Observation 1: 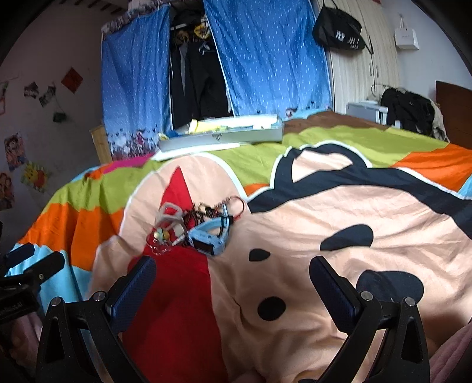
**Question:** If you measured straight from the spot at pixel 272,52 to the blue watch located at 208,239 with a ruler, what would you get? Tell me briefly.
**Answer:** About 1146 mm apart.

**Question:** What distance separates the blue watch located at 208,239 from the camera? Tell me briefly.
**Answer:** About 256 mm.

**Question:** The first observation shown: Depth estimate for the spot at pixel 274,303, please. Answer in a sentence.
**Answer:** The spot at pixel 274,303 sits about 153 mm away.

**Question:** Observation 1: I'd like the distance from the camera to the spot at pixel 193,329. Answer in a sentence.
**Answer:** The depth is 141 mm.

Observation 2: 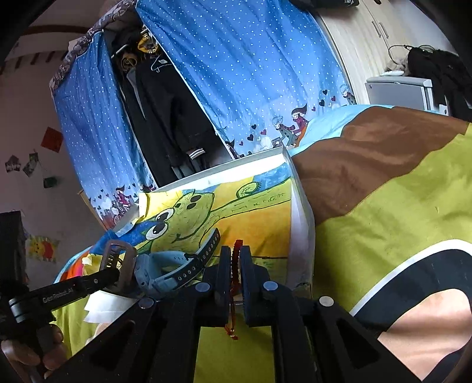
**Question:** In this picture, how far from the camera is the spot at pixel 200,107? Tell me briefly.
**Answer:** Approximately 788 mm.

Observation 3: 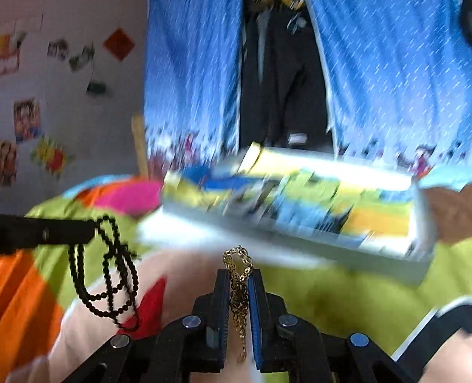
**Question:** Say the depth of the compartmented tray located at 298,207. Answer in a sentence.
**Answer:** The depth is 235 mm.

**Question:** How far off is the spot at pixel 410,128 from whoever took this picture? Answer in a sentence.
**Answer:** The camera is 638 mm from the spot at pixel 410,128.

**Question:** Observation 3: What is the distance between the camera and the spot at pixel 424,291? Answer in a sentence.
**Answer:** It's 146 mm away.

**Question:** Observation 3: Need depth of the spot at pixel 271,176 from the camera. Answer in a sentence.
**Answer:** It's roughly 427 mm from the lens.

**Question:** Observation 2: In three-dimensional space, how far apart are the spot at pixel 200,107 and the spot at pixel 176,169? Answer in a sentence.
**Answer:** It's about 342 mm.

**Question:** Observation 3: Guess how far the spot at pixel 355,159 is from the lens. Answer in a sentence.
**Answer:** It's roughly 777 mm from the lens.

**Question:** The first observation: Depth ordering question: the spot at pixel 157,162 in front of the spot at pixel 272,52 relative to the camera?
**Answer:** yes

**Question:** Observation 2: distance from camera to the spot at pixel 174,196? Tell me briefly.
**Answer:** Depth: 366 mm.

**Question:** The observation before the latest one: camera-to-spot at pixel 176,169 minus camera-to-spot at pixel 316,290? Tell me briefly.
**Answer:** Looks like 782 mm.

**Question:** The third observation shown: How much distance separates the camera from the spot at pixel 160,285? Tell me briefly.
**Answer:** Somewhere near 226 mm.

